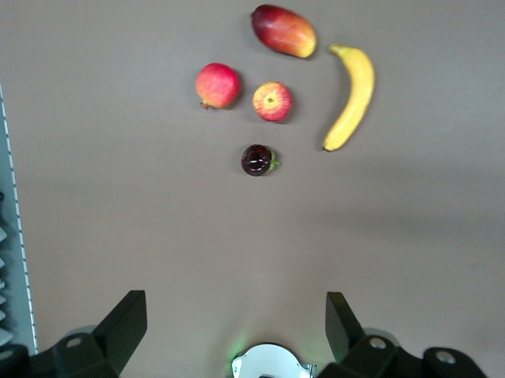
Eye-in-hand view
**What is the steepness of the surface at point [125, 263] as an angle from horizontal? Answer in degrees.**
0

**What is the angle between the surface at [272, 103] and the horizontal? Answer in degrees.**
2

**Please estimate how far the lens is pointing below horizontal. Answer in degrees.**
74

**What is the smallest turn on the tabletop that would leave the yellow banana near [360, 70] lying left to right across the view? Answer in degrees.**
89

